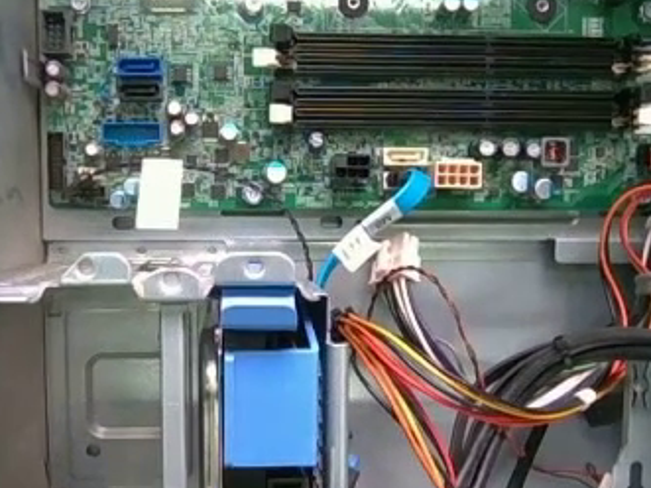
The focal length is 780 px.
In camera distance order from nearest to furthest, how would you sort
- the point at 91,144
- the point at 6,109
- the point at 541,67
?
the point at 6,109 < the point at 91,144 < the point at 541,67

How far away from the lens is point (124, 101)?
297 mm

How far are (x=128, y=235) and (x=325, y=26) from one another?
11.2cm

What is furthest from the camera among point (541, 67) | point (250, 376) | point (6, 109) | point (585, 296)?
point (585, 296)

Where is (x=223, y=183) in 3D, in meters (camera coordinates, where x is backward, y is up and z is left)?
(-0.304, 0.023, 0.040)

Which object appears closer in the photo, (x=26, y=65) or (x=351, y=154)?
(x=26, y=65)

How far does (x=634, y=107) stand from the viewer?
306 mm

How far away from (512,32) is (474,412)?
0.495ft

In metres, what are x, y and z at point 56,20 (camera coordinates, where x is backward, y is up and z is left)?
(-0.289, 0.083, 0.101)

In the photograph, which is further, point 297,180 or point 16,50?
point 297,180

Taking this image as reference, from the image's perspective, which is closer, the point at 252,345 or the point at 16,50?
the point at 252,345

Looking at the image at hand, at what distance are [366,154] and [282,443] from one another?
162 mm

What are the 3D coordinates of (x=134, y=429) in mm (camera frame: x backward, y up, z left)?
(-317, -78, 80)

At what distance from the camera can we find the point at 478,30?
1.031 ft

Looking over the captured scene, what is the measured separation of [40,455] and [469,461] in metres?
0.162

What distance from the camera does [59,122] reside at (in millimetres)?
295

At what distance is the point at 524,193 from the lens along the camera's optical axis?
0.318m

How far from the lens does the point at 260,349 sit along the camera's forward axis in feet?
0.555

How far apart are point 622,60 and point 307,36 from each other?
0.123 metres

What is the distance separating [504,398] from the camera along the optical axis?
0.912 ft

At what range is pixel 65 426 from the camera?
313 millimetres

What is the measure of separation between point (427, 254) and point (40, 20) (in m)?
0.177

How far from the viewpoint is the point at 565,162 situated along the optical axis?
313 mm
